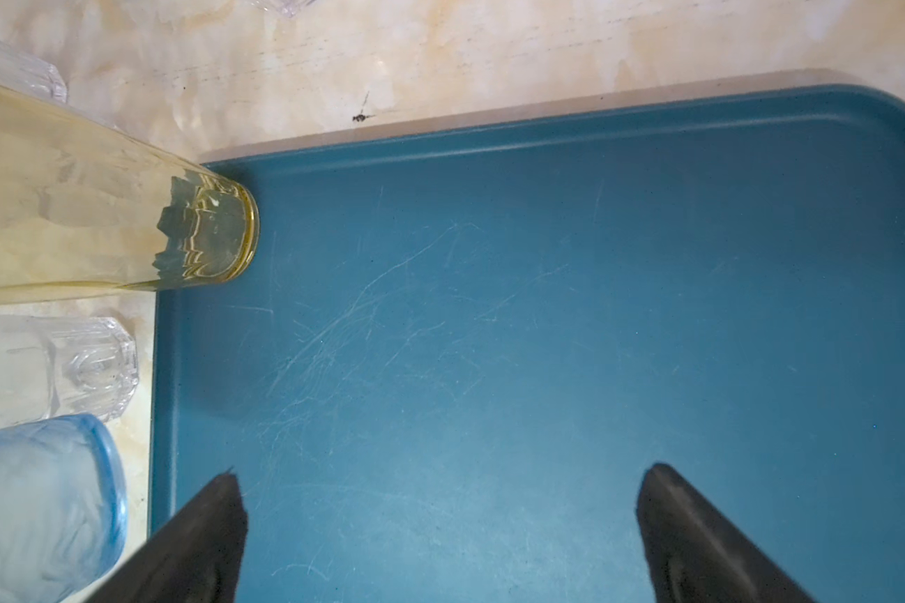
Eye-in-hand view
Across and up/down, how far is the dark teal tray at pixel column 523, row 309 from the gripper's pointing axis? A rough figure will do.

right: 0.04 meters and down: 0.04 meters

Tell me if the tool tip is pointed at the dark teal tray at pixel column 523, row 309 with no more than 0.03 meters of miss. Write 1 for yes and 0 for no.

0

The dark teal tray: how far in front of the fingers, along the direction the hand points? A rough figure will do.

0.12 meters

